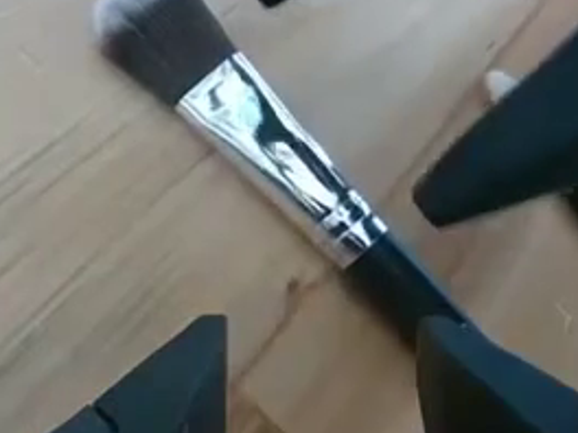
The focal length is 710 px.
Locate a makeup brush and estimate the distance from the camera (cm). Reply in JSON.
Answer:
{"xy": [281, 156], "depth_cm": 14.2}

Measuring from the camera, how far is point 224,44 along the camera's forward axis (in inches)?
5.84

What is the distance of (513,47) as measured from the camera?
206 mm

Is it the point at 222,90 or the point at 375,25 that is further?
the point at 375,25

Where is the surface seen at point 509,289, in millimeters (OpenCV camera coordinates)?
(49, 17, 161)

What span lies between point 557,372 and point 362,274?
52mm

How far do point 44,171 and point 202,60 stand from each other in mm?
41

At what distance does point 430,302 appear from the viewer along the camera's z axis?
14.2cm

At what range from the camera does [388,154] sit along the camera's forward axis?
0.163 m

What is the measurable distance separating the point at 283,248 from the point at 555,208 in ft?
0.265

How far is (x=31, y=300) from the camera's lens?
0.112 metres

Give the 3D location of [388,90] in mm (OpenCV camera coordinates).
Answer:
(24, -30, 173)

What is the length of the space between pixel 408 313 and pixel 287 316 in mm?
25

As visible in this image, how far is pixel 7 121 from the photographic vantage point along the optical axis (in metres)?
0.124

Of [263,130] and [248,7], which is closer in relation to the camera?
[263,130]

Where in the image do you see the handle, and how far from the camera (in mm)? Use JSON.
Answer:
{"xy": [401, 283], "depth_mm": 142}

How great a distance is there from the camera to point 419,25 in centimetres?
19.0

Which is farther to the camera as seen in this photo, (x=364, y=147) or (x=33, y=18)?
(x=364, y=147)

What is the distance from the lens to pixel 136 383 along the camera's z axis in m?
0.079
